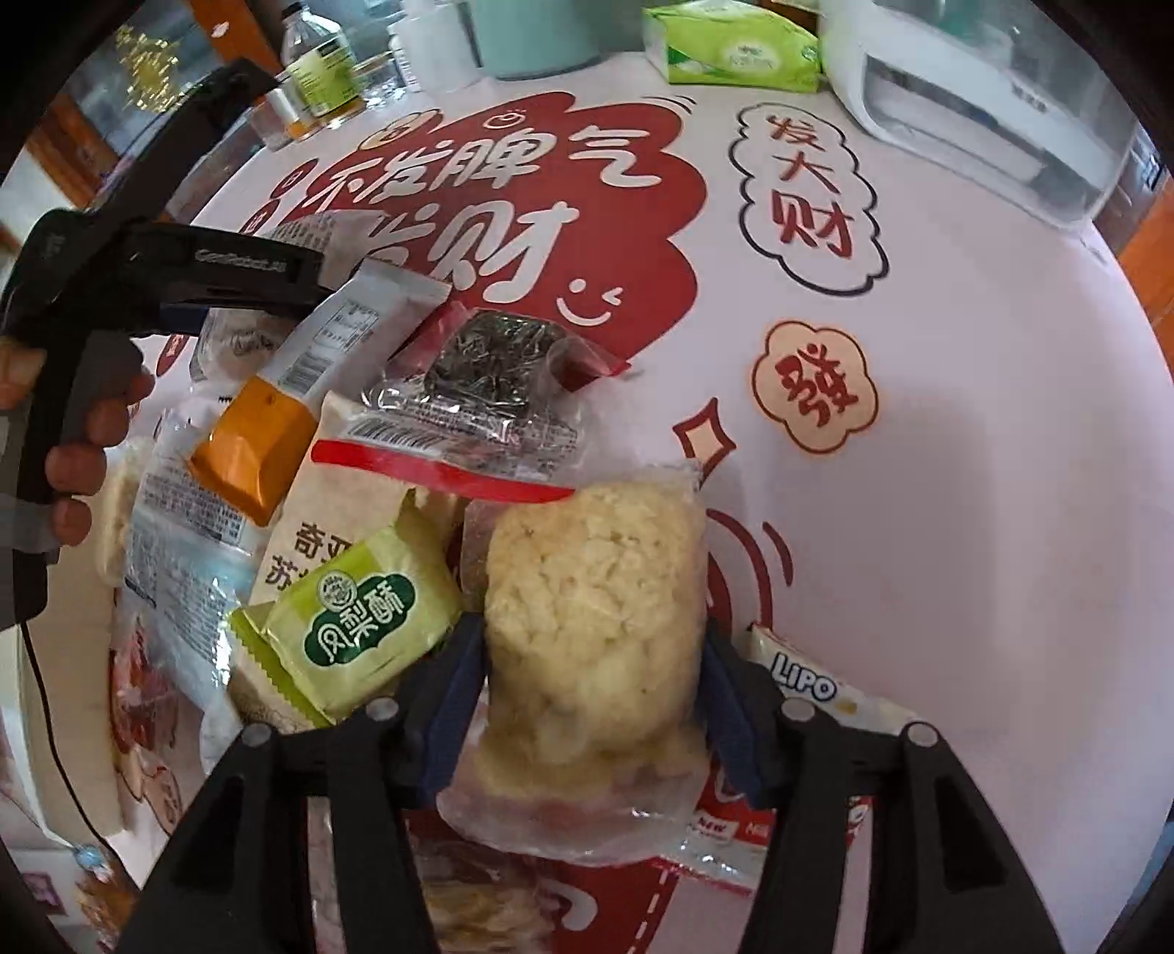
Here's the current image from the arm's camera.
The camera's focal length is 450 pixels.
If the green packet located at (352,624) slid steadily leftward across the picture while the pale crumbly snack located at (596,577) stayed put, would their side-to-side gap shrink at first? no
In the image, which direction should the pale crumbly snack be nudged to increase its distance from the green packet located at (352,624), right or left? right
